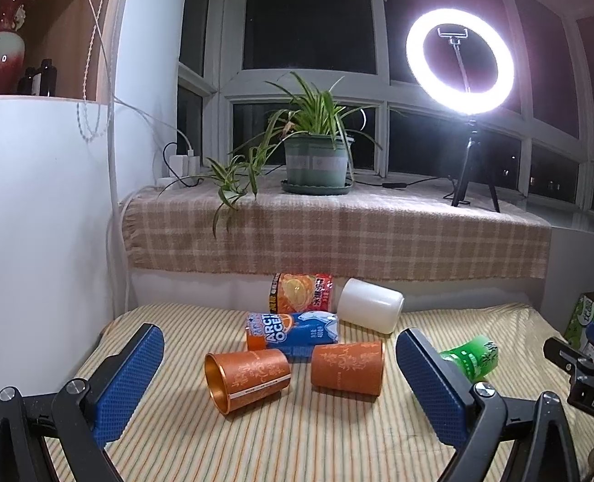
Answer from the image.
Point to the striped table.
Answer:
column 229, row 471
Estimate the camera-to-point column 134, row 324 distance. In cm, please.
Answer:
41.2 cm
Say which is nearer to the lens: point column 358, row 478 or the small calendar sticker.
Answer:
Not in this picture
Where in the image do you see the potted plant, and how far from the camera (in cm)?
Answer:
column 314, row 161, 52.5 cm
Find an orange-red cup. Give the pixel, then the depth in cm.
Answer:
column 300, row 292, 42.3 cm
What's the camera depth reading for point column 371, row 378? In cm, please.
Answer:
27.5 cm
